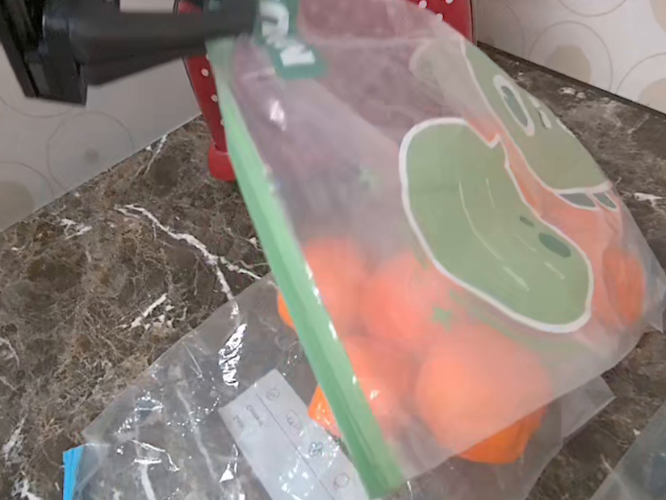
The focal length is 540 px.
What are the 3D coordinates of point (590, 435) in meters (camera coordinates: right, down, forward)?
(0.159, 0.107, 0.329)

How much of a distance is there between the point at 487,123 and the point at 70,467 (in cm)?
35.0

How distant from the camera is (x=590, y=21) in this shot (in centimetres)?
56.7

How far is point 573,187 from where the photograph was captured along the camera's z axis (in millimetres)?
293

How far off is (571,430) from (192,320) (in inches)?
11.59

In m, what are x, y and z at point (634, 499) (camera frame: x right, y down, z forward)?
(0.169, 0.131, 0.299)

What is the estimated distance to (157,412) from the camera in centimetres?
39.6

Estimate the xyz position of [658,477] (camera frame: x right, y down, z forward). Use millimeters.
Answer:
(185, 121, 303)

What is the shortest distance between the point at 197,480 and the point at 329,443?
9.2 cm

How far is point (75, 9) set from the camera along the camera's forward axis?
0.684 ft

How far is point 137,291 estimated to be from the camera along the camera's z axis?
48.4cm

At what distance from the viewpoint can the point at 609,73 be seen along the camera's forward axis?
1.887 feet

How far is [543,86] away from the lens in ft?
1.888

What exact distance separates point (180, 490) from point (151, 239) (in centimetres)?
24.7

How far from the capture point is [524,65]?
60.9cm

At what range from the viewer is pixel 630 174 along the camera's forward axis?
470mm
